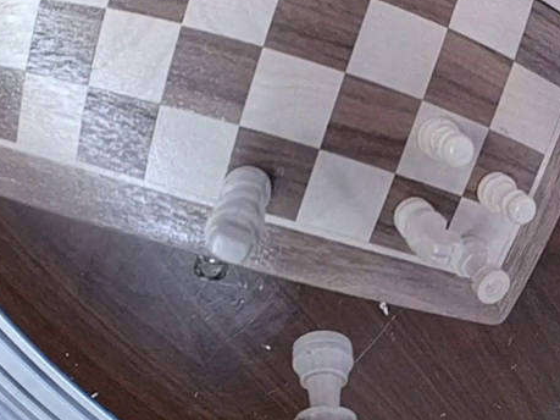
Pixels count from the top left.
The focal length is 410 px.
Compared with the spot at <148, 219>, is the spot at <282, 355> closer to the camera? Reply YES or NO.
NO
Compared with the spot at <37, 123>, is the spot at <444, 372> closer to the camera? Reply YES or NO.
NO
Compared with the spot at <59, 385>, is the spot at <143, 68> closer to the camera? Reply YES or NO.
YES
distance camera the spot at <90, 316>
(Unit: inches)
Approx. 8.1 inches
What is the distance between the spot at <282, 355> and the spot at <143, 68>, measured point to point (inches)?
Approx. 6.1 inches
